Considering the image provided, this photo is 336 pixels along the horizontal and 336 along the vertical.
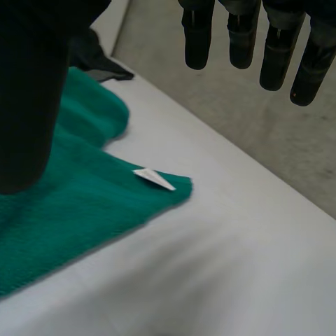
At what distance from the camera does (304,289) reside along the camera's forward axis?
32.4cm

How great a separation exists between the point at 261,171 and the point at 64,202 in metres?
0.469

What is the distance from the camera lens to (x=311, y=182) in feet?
1.975

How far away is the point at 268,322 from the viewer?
258 mm

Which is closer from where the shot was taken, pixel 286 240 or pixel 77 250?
pixel 77 250

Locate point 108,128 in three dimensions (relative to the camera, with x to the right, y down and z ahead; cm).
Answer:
(-8.8, -5.9, 42.0)

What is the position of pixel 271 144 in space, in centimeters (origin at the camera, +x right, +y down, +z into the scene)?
(25.1, -5.7, 65.1)

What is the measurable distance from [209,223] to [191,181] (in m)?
0.070

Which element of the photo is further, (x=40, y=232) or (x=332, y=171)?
(x=332, y=171)

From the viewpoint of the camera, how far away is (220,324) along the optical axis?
23.6cm

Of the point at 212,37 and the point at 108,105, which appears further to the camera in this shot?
the point at 212,37

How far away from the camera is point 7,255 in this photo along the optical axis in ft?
0.697

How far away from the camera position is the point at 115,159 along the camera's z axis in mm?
346

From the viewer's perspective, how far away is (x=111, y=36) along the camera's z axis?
927 mm

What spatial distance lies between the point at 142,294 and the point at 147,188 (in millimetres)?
141

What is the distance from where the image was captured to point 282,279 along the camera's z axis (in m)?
0.321

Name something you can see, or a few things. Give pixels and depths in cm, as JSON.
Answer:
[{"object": "towel", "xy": [56, 209], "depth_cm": 26.2}]

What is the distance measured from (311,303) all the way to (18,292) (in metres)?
0.297
